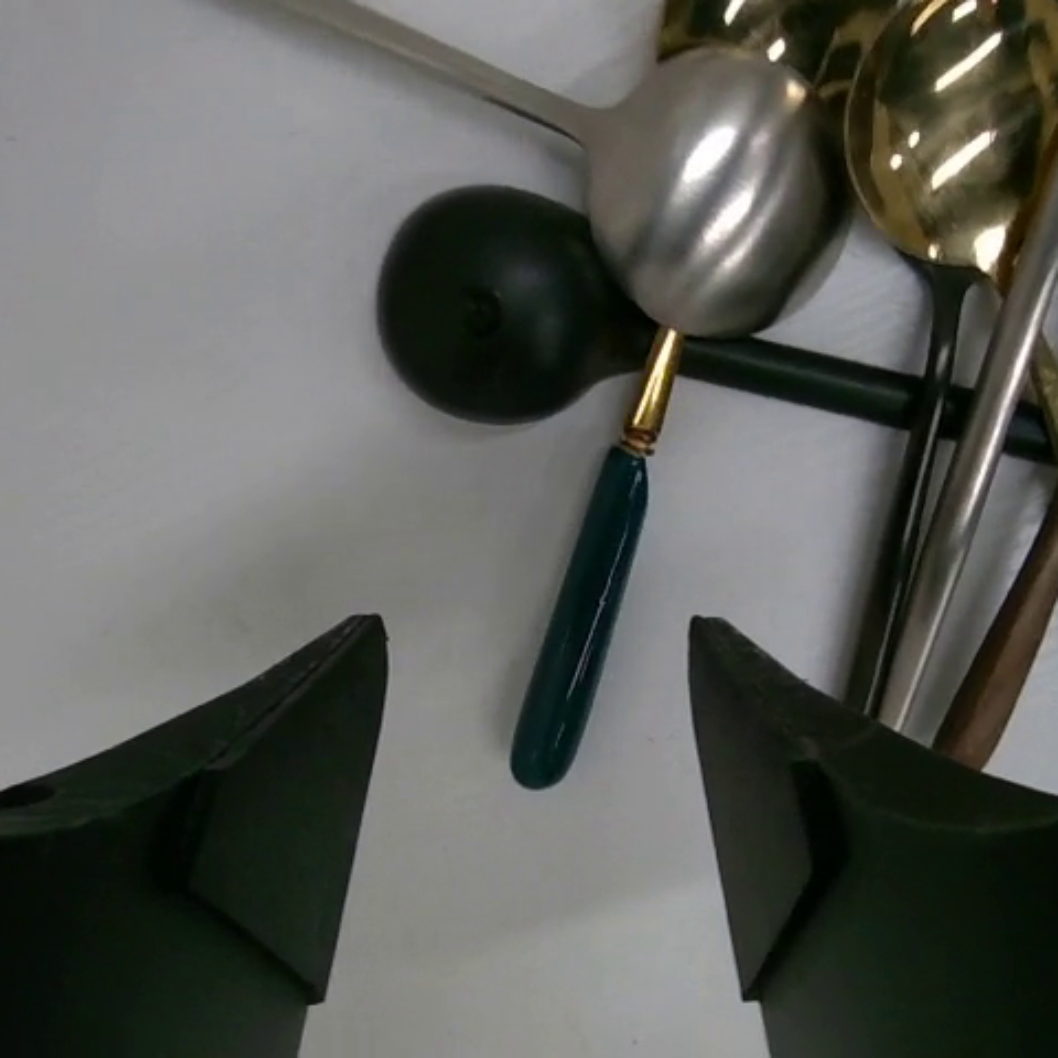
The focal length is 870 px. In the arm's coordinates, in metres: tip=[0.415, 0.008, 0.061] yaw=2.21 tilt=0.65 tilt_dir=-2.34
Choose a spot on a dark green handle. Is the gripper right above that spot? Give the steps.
Dark green handle: pixel (565, 682)
Where the gripper would land: (560, 569)
Error right in the picture ≈ 0.001 m
Error up in the picture ≈ -0.026 m
Picture right, in the arm's axes = (cos(yaw), sin(yaw)) = (cos(2.21), sin(2.21)) = (-0.597, 0.803)
Picture up, in the arm's axes = (-sin(yaw), cos(yaw)) = (-0.803, -0.597)
Move = error right × picture right + error up × picture up = 0.001 × (-0.597, 0.803) + (-0.026) × (-0.803, -0.597) = (0.020, 0.016) m
Goal = tip + move = (0.415, 0.008) + (0.020, 0.016) = (0.435, 0.024) m
Length of the move = √(0.020² + 0.016²) = 0.026 m
Lined up (within 0.02 m)? 0.026 ≥ 0.02, so no
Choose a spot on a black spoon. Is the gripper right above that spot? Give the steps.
Black spoon: pixel (501, 314)
Where the gripper would land: (560, 569)
Error right in the picture ≈ -0.008 m
Error up in the picture ≈ 0.053 m
Picture right, in the arm's axes = (cos(yaw), sin(yaw)) = (cos(2.21), sin(2.21)) = (-0.597, 0.803)
Picture up, in the arm's axes = (-sin(yaw), cos(yaw)) = (-0.803, -0.597)
Move = error right × picture right + error up × picture up = -0.008 × (-0.597, 0.803) + 0.053 × (-0.803, -0.597) = (-0.038, -0.038) m
Goal = tip + move = (0.415, 0.008) + (-0.038, -0.038) = (0.377, -0.030) m
Length of the move = √((-0.038)² + (-0.038)²) = 0.054 m
Lined up (within 0.02 m)? 0.054 ≥ 0.02, so no
